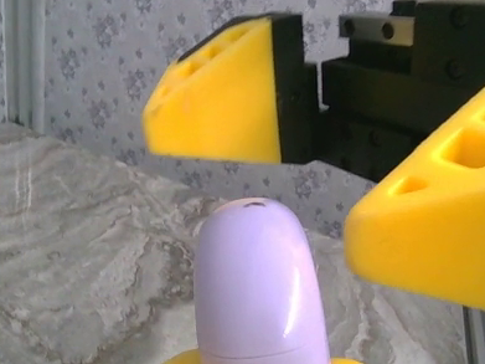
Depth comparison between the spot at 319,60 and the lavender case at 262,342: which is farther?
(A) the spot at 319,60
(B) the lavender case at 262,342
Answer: (A)
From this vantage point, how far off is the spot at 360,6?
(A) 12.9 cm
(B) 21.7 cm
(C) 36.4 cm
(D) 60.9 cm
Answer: (D)
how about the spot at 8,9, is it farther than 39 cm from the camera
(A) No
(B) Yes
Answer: (B)
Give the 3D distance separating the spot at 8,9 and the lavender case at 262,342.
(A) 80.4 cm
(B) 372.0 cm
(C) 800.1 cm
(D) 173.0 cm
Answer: (A)
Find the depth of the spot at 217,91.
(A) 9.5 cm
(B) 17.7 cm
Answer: (B)
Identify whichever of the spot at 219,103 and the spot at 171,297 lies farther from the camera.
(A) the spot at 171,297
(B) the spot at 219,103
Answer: (A)
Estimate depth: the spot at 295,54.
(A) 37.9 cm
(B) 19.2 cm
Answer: (B)
